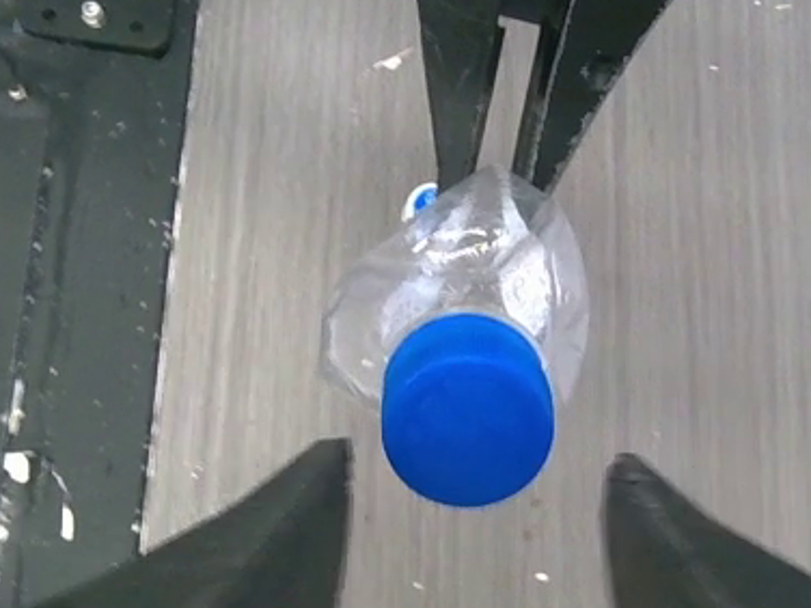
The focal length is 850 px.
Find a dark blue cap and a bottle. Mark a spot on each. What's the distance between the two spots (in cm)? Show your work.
Dark blue cap: pixel (469, 423), depth ≈ 14.0 cm
Bottle: pixel (454, 330), depth ≈ 14.0 cm
Offset across the image ≈ 1.6 cm
Depth offset = 14.0 - 14.0 = 0.0 cm
Distance = √(offset across the image² + depth offset²) = √(1.6² + 0.0²) = 1.6 cm
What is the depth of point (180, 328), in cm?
40.1
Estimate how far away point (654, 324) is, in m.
0.456
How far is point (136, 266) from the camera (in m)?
0.400
